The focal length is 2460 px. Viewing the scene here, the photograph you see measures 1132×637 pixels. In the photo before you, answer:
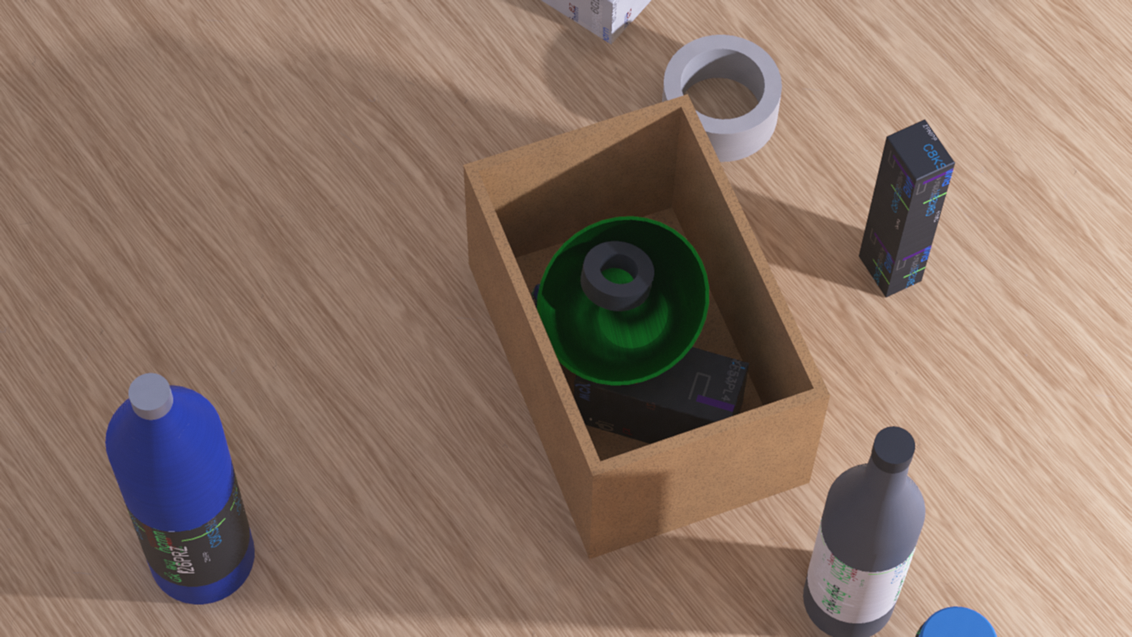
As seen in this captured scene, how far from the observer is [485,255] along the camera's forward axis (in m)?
2.076

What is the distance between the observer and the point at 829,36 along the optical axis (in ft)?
7.557

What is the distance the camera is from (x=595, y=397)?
2.057m

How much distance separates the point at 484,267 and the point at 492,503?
201 millimetres

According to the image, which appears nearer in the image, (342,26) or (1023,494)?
(1023,494)

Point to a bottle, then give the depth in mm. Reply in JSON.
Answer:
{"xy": [180, 491], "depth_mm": 1836}

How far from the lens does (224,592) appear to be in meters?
2.028

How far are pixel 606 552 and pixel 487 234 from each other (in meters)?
0.283

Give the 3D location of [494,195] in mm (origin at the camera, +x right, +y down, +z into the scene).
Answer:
(-60, -104, 2078)

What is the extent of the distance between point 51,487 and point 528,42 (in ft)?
1.986

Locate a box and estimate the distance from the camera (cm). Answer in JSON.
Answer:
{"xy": [906, 207], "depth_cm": 204.1}

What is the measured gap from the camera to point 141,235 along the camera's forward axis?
2198 mm

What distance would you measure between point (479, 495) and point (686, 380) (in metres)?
0.203

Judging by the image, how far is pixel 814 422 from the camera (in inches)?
77.88

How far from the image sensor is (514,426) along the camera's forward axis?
6.935ft

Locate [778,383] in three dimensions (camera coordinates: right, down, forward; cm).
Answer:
(17.6, 5.4, 204.7)

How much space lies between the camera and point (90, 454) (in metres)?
2.098
